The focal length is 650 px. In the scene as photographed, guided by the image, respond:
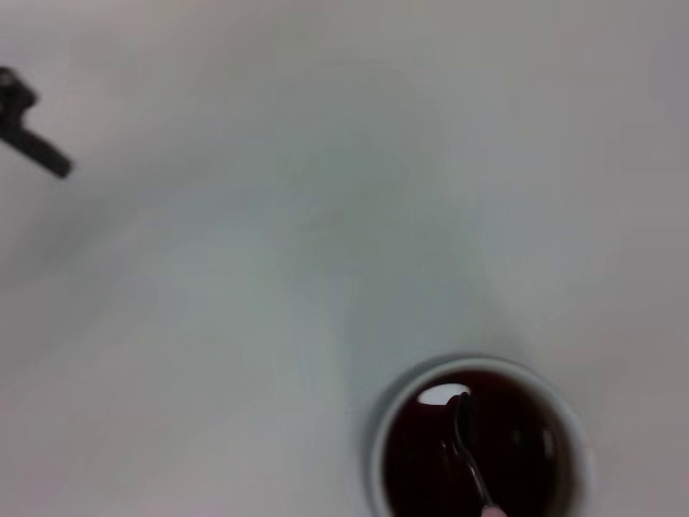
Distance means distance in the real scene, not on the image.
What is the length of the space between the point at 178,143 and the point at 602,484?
0.909 feet

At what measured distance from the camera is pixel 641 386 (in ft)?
1.038

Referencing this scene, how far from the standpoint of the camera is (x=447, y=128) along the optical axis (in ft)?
1.161

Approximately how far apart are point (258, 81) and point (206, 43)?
40 mm

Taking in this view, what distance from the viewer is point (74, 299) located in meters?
0.344

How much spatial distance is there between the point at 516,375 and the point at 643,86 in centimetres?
17.1

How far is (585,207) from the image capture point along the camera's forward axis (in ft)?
1.111

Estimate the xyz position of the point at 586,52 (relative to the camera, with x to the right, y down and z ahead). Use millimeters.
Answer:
(128, -113, 359)

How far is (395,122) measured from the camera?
0.357 meters

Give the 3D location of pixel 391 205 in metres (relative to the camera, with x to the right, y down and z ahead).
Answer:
(0.021, -0.029, 0.346)

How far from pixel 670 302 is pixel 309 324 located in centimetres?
17.9

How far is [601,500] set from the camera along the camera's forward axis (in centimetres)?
30.5

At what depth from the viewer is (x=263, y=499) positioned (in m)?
0.314

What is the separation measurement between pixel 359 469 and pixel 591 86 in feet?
0.769

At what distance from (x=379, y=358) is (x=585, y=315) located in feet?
0.342

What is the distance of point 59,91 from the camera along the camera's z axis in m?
0.374

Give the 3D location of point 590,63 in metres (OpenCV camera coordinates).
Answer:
(0.130, -0.107, 0.357)

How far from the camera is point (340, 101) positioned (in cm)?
36.2
